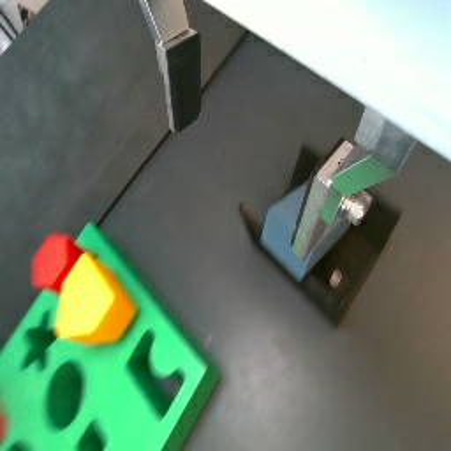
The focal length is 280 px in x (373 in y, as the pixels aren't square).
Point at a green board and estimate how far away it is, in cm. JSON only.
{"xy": [148, 388], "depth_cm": 29.7}
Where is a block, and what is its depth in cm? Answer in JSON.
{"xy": [92, 309], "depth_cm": 26.6}
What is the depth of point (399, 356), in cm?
26.4
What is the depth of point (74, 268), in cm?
29.0
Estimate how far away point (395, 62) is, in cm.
6.1
